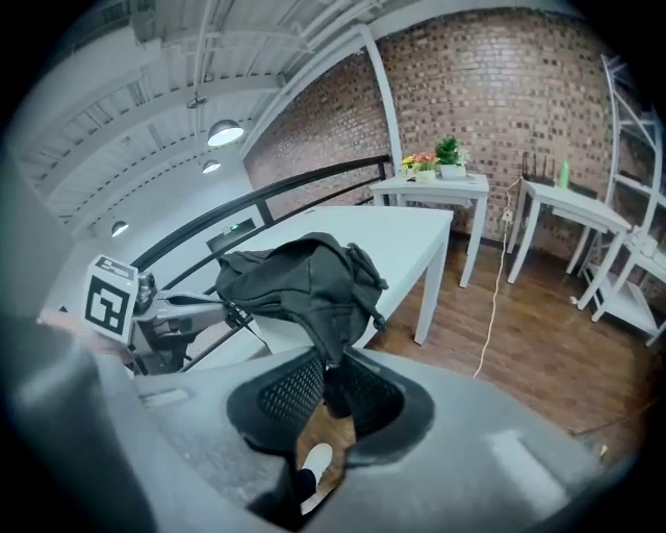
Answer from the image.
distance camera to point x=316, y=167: 250.2 cm
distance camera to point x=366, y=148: 170.4 cm
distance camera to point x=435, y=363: 70.9 cm
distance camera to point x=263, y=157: 350.0 cm
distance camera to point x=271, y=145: 298.8 cm
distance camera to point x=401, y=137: 135.2 cm
